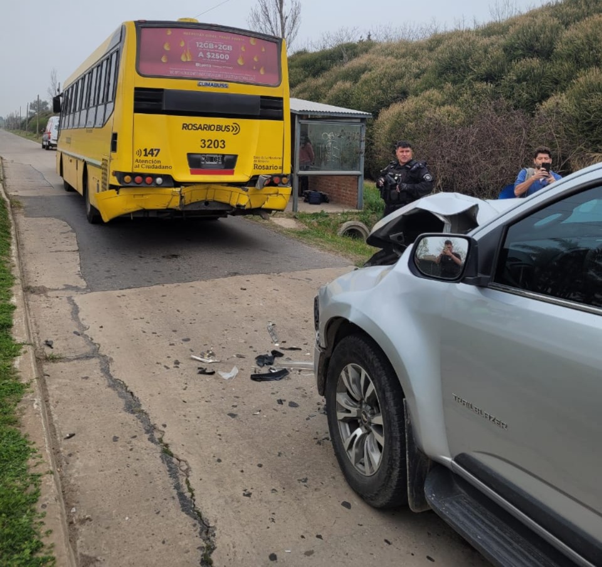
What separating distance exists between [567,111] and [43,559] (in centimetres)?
1525

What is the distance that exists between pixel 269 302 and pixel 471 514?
4.64m

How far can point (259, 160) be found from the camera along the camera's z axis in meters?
9.06

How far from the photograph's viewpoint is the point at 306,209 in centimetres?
1393

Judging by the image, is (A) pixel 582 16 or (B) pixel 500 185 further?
(A) pixel 582 16

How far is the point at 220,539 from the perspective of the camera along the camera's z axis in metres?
2.85

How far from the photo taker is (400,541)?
113 inches

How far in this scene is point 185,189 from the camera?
28.2 ft

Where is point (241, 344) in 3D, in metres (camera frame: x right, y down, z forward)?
(-0.55, 0.57, 5.49)

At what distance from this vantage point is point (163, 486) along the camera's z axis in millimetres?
3271

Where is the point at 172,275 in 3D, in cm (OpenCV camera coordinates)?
(-169, -10, 784)

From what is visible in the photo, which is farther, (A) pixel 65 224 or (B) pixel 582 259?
(A) pixel 65 224

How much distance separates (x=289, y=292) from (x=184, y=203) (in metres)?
2.47

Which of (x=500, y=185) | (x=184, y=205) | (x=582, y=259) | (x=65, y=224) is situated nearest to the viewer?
(x=582, y=259)

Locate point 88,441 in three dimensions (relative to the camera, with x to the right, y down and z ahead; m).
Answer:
(-1.32, 0.98, 3.71)

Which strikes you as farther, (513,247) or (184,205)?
(184,205)

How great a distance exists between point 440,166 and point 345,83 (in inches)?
638

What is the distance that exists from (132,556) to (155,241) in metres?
7.69

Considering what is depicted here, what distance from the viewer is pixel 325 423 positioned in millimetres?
4043

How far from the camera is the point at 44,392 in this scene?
14.3ft

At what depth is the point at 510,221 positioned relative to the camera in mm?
2328

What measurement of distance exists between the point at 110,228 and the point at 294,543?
905 centimetres

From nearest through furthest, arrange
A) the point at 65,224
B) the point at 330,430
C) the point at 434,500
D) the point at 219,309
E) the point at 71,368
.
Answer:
the point at 434,500, the point at 330,430, the point at 71,368, the point at 219,309, the point at 65,224
